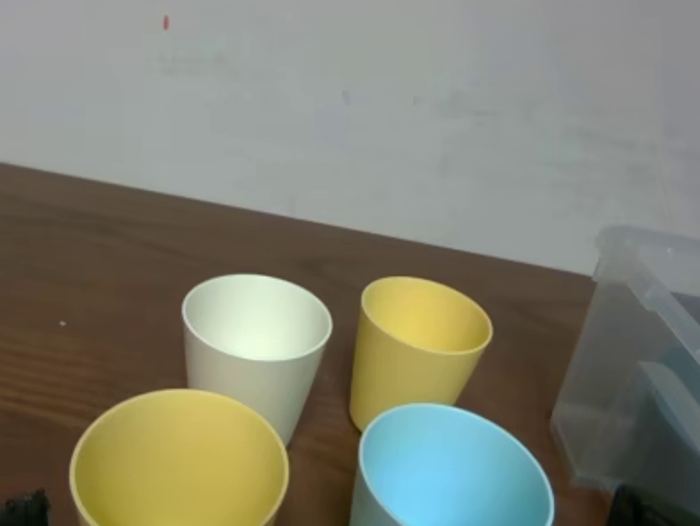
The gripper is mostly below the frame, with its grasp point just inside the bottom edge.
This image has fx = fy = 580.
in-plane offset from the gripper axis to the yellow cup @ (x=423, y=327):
66 millimetres to the right; 93 millimetres down
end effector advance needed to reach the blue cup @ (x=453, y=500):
134 millimetres
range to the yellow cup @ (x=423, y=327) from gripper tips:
273 millimetres
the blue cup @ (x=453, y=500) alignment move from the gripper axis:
64 millimetres to the right; 126 millimetres down
